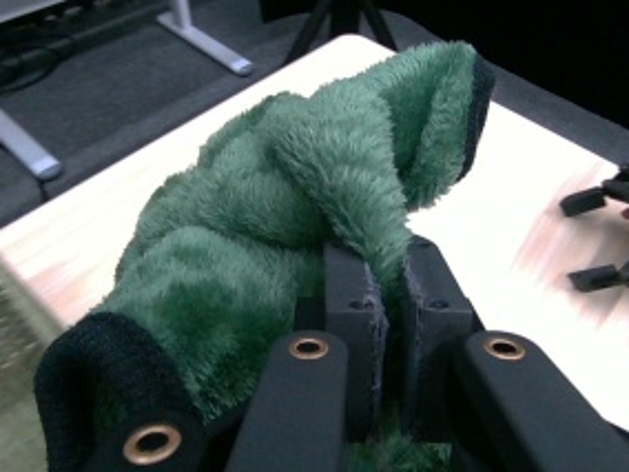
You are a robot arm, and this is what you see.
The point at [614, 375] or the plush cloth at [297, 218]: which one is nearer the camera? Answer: When the point at [614, 375] and the plush cloth at [297, 218] are compared by distance to the camera, the closer is the plush cloth at [297, 218].
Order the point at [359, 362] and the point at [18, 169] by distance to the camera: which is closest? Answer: Between the point at [359, 362] and the point at [18, 169], the one more in the foreground is the point at [359, 362].
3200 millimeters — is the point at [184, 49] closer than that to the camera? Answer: Yep.
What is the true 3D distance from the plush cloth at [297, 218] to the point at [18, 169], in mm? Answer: A string stretched from the plush cloth at [297, 218] to the point at [18, 169] would measure 1575 millimeters.
